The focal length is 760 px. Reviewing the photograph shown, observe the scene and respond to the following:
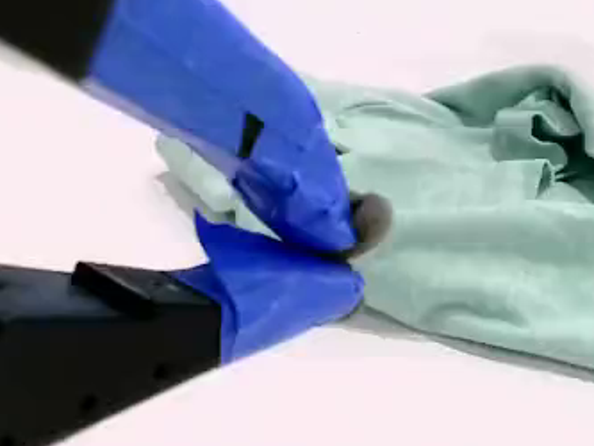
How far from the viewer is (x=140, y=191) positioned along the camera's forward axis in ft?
1.13

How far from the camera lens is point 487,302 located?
0.678ft

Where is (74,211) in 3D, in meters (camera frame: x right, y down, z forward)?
(-0.086, -0.004, 0.332)

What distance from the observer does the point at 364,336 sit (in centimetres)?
21.9

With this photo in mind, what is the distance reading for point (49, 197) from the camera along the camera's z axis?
349 millimetres

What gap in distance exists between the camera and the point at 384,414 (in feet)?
0.61

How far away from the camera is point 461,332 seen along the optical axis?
20.7 cm

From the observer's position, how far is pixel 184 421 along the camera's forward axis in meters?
0.20

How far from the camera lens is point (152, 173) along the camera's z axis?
1.196 feet

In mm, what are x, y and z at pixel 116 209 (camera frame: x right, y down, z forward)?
(-70, -5, 328)

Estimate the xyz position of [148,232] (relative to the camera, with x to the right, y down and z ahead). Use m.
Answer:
(-0.054, 0.005, 0.303)

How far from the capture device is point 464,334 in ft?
0.68
